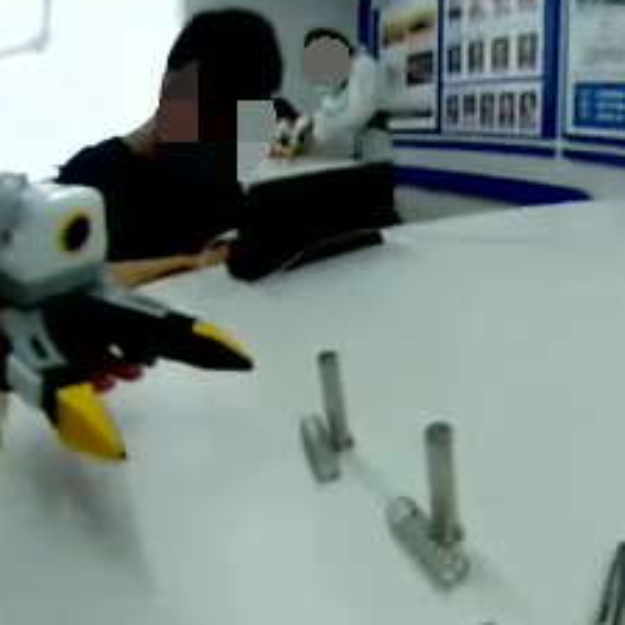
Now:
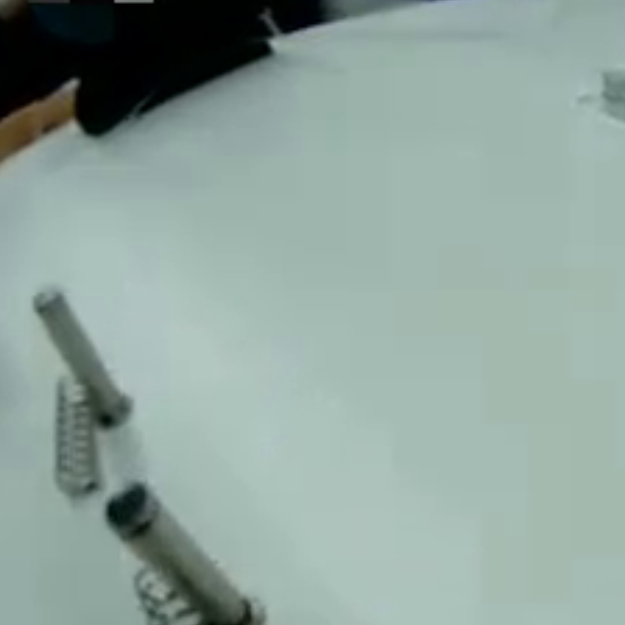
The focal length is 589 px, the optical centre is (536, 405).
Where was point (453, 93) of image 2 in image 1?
[537, 287]
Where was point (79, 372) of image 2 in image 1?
[329, 410]
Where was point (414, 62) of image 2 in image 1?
[503, 262]
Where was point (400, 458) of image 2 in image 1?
[539, 472]
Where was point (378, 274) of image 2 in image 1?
[510, 390]
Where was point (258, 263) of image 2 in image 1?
[426, 379]
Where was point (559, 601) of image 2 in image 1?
out of view
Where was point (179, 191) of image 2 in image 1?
[347, 331]
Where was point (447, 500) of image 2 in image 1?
[568, 489]
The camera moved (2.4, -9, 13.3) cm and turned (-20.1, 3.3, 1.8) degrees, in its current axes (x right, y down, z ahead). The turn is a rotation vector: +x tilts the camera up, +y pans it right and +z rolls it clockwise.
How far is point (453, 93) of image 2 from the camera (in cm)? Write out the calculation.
Same point in image 1: (537, 287)
Lens distortion: too large to triangulate
Estimated depth ≈ 39.3 cm
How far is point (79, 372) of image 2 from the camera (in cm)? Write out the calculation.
Same point in image 1: (329, 410)
Lens distortion: too large to triangulate
Estimated depth ≈ 15.6 cm
